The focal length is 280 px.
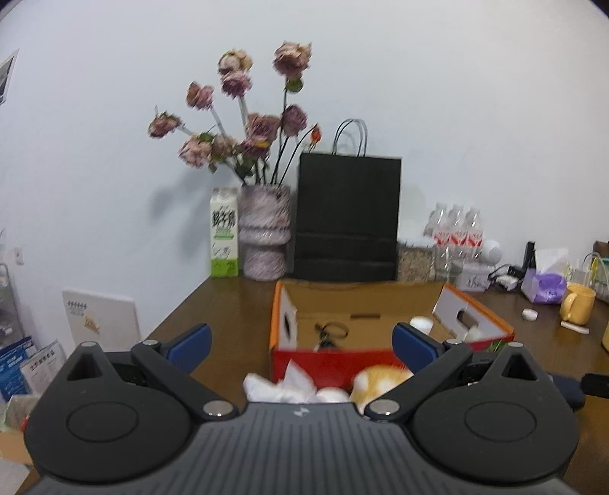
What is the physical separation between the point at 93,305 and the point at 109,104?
0.768 metres

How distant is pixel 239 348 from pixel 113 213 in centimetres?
75.1

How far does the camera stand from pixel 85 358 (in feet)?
0.232

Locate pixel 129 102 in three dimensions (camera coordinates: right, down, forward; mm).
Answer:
(-585, -517, 731)

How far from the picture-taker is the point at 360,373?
294mm

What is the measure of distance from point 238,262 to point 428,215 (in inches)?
22.30

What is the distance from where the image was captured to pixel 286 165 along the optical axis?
76.0 centimetres

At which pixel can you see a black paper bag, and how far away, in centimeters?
(348, 216), 68.5 centimeters

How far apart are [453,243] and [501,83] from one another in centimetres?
61.0

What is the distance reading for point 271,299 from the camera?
0.611 meters

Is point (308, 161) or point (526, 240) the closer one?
point (308, 161)

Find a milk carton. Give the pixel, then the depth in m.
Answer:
[225,232], 0.716 m

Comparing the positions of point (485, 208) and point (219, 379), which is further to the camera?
point (485, 208)

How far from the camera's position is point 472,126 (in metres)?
0.710

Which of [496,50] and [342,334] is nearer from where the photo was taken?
[342,334]

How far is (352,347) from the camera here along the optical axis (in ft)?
1.399

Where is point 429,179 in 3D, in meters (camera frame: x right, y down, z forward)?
(0.374, -0.220, 0.757)

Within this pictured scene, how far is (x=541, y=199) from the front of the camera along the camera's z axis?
0.740 m

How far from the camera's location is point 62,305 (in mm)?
911
